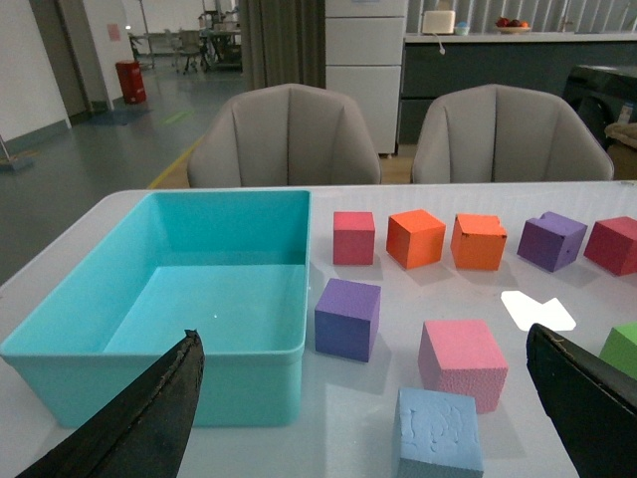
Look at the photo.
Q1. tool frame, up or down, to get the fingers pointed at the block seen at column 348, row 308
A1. down

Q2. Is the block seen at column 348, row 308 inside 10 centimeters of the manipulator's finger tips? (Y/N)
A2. N

